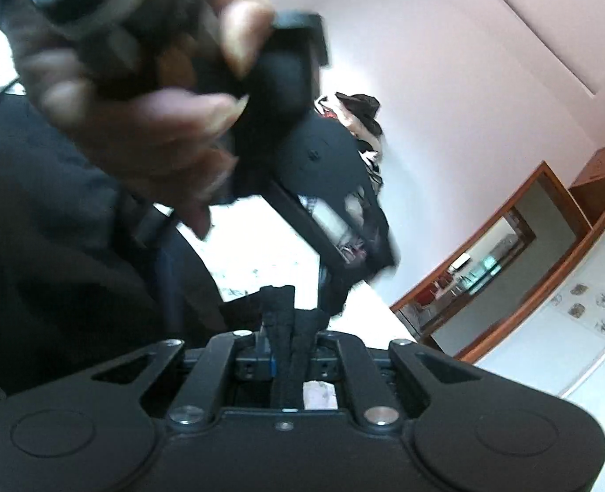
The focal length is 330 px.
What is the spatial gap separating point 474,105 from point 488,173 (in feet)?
2.062

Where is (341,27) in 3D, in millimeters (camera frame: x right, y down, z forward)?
(415, -2220, 2760)

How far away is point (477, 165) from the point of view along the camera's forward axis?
97.42 inches

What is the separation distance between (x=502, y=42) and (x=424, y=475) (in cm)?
351.8

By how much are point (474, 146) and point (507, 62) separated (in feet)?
3.216

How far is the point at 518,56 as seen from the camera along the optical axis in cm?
218.7

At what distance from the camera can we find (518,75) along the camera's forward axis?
2.220m

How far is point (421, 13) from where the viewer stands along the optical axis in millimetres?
2474

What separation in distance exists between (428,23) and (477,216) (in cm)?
192.7

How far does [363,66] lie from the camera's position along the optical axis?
107.55 inches

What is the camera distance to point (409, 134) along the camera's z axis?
8.698 feet

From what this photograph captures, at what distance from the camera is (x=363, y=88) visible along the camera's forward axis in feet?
9.034

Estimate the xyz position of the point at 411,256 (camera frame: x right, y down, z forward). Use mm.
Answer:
(940, 90, 2697)

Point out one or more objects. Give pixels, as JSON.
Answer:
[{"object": "black pants", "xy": [54, 232]}]

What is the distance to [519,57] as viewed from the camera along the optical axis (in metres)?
2.186
